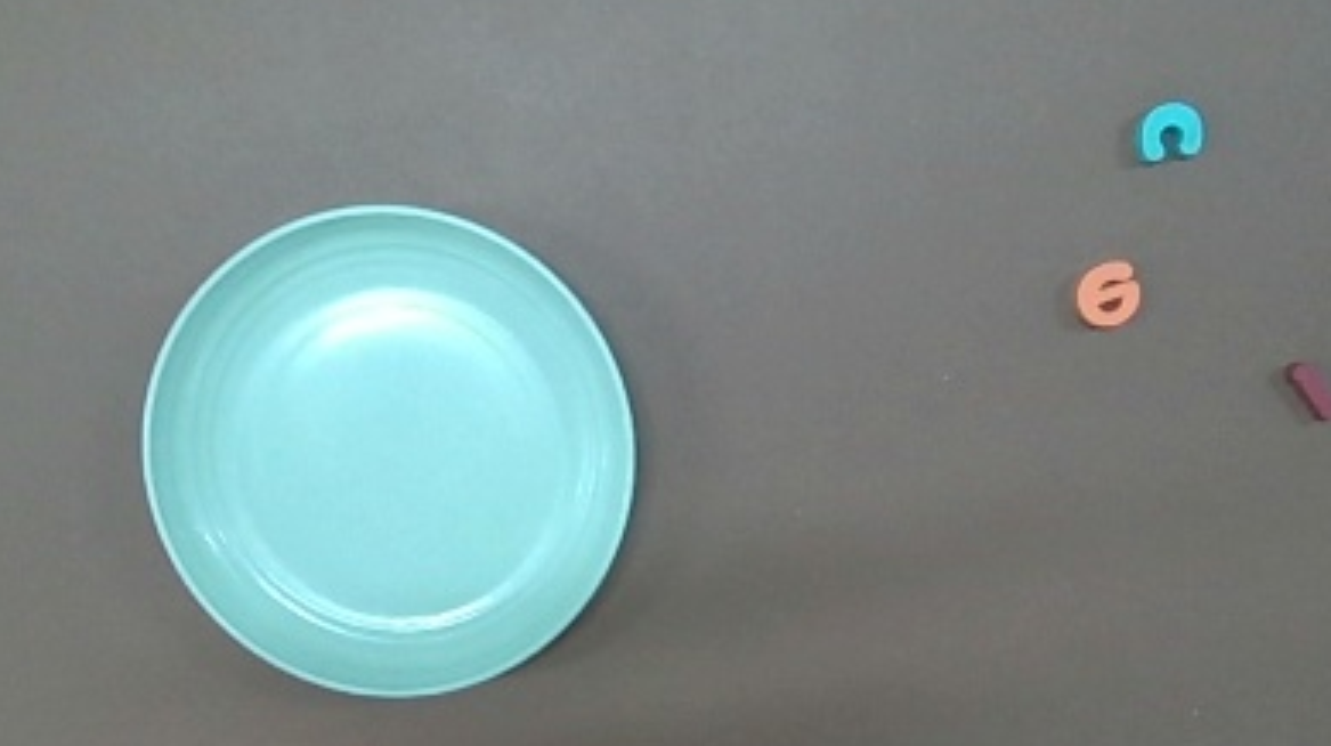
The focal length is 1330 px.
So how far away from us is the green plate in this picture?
54.7 cm
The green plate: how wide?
19.6 cm
